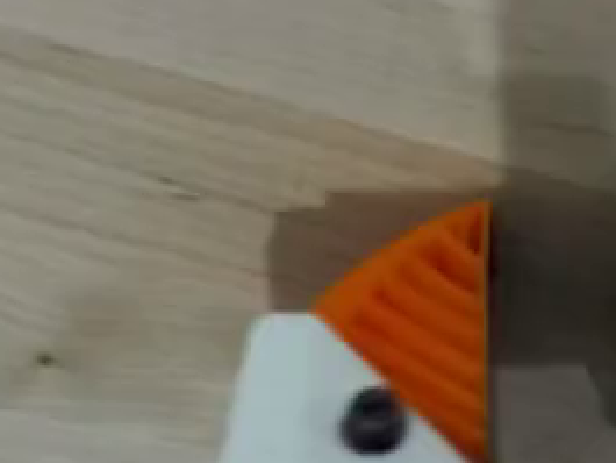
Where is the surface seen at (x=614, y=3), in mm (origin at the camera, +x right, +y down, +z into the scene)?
(60, -45, 161)

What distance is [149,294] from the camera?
0.193m

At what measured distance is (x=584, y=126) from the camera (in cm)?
16.8

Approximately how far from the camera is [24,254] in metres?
0.193

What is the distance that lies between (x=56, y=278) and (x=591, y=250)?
115 mm

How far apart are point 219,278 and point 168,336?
18 millimetres

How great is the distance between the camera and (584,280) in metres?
0.177

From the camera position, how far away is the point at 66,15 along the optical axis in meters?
0.178

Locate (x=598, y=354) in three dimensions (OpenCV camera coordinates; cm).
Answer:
(6.5, 2.8, 18.3)

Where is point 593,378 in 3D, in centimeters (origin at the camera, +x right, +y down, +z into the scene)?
(6.5, 3.4, 18.5)

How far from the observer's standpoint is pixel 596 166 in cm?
16.9

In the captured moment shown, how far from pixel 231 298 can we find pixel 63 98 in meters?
0.053

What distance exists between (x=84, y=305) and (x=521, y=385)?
0.098 meters

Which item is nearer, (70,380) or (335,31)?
(335,31)

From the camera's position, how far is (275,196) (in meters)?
0.183

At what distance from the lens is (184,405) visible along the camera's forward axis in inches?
7.90

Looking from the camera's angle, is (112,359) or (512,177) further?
(112,359)

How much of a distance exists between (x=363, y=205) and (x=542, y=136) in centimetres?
4.0

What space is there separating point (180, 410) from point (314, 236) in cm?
5.3

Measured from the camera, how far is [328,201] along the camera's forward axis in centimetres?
18.2
